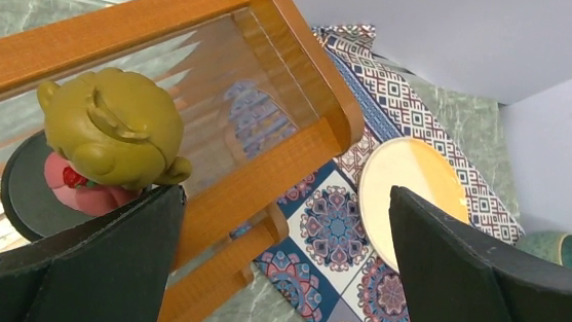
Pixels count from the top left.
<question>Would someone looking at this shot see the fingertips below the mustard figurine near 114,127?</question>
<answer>yes</answer>
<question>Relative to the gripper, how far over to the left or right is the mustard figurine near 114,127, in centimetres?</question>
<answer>left: 4.7cm</answer>
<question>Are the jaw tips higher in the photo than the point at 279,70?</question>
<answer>no</answer>
